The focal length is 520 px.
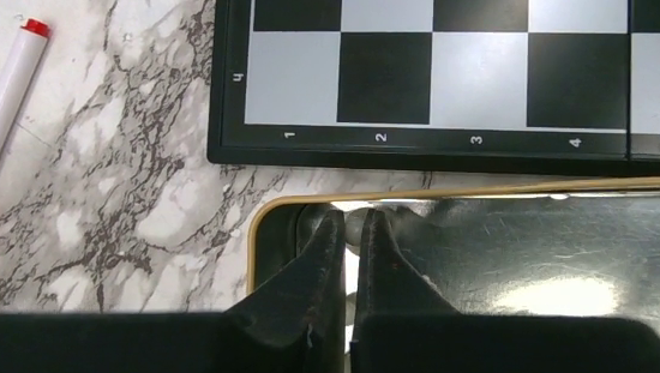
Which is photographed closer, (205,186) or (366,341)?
(366,341)

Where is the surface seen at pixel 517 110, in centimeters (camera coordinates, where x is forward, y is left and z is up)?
(16.4, -6.1, 2.5)

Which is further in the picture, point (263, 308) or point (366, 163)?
point (366, 163)

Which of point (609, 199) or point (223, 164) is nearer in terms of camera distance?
point (609, 199)

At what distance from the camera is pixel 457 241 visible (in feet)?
0.594

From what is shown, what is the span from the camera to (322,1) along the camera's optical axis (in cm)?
17.9

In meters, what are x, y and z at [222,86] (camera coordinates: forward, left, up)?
(0.186, 0.037, 0.035)

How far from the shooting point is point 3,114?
217 millimetres

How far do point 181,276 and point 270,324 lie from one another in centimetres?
14.0

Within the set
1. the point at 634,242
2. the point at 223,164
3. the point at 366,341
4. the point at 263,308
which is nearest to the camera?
the point at 366,341

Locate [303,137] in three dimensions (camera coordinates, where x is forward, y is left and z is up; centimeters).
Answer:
(18.0, 0.9, 1.7)

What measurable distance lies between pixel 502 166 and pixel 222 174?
10.4cm

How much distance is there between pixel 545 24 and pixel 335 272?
116 millimetres

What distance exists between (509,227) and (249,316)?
0.123 m

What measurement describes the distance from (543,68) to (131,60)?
0.157 m

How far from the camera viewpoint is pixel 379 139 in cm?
17.4

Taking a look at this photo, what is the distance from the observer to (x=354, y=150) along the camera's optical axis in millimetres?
176

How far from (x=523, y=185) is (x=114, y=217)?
0.510 feet

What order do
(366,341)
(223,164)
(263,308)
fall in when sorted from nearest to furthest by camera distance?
(366,341) → (263,308) → (223,164)

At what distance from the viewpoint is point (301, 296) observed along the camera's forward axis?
8.7 cm

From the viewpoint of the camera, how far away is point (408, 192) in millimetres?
177

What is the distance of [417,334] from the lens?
0.034m

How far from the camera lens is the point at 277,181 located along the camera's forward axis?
7.82 inches
